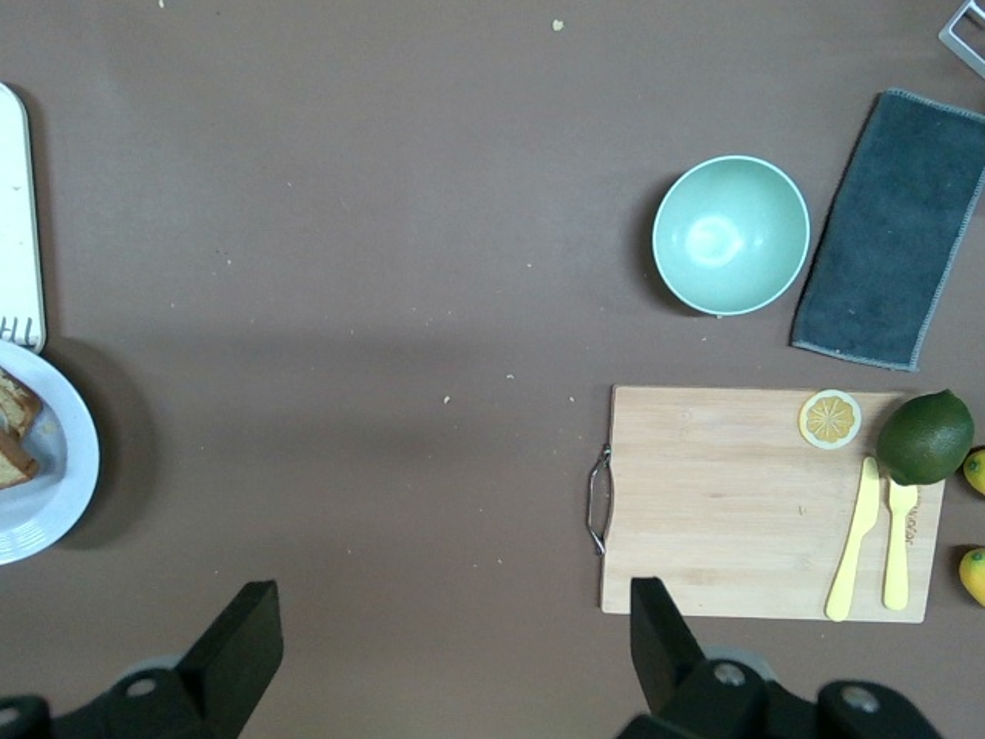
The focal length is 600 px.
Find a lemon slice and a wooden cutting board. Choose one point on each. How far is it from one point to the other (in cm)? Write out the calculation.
Lemon slice: pixel (831, 419), depth ≈ 56.8 cm
Wooden cutting board: pixel (739, 508), depth ≈ 58.8 cm
Difference across the image ≈ 12.1 cm
Depth difference = 58.8 - 56.8 = 2.0 cm
Distance = √(difference across the image² + depth difference²) = √(12.1² + 2.0²) = 12.3 cm
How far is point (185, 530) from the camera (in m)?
0.621
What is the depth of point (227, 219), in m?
0.568
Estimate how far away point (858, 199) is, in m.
0.545
